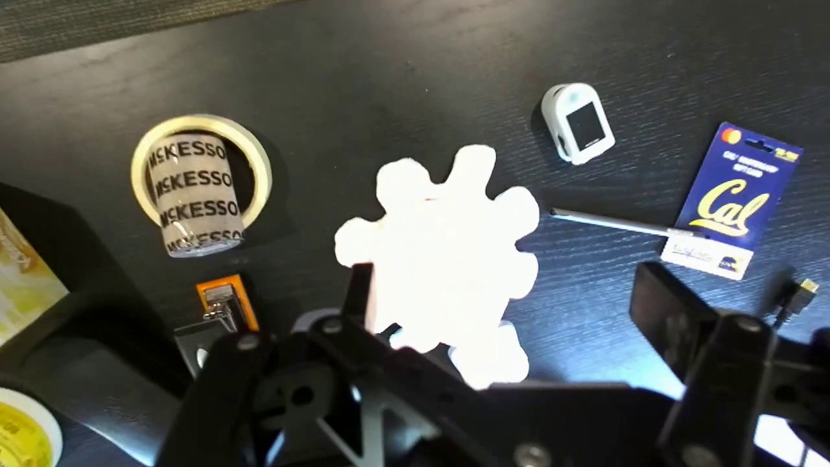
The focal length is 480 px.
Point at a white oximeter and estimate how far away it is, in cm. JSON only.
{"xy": [579, 123], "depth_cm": 36.7}
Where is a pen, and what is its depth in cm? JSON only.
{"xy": [613, 223], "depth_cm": 42.8}
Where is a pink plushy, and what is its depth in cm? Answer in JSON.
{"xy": [447, 259], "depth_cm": 39.9}
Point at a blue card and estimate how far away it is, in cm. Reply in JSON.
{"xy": [736, 189], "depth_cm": 44.1}
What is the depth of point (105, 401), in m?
0.384
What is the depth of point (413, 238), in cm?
39.4
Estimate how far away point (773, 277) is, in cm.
48.1
